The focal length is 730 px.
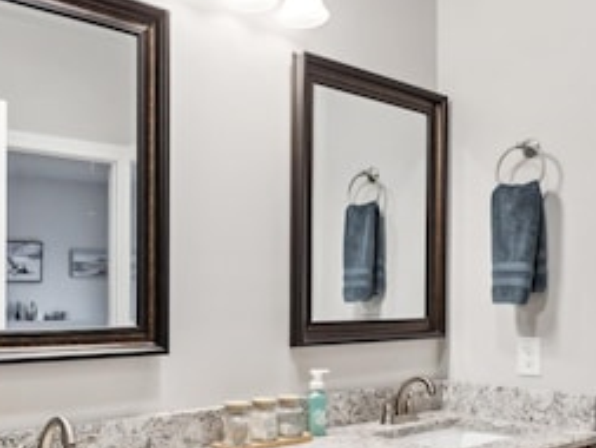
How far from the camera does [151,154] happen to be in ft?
6.02

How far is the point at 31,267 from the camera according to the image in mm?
1610

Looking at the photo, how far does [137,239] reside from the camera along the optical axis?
1791 mm

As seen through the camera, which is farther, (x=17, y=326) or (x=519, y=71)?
(x=519, y=71)

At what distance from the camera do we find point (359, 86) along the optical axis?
94.2 inches

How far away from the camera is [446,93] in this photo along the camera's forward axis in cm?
269

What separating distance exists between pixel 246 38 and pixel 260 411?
3.36 feet

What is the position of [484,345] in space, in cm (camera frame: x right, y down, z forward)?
(63, 42, 248)

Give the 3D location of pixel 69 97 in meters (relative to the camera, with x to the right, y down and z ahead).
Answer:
(-0.53, -0.28, 1.73)

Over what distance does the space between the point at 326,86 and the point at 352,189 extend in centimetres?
32

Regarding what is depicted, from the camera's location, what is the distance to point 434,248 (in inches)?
101

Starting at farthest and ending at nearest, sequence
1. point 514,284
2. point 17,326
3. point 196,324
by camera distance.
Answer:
point 514,284
point 196,324
point 17,326

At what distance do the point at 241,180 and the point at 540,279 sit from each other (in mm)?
984

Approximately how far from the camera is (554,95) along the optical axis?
7.81ft

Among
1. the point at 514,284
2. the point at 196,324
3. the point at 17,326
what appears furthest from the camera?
the point at 514,284

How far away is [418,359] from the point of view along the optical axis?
8.14 ft

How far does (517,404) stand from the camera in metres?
2.34

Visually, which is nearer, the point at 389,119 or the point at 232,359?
the point at 232,359

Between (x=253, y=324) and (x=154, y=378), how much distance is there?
0.35 meters

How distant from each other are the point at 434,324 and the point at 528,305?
0.32 metres

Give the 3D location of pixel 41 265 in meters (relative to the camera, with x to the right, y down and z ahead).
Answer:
(-0.58, 0.10, 1.62)

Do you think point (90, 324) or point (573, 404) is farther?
point (573, 404)

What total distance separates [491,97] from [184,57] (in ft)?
3.60
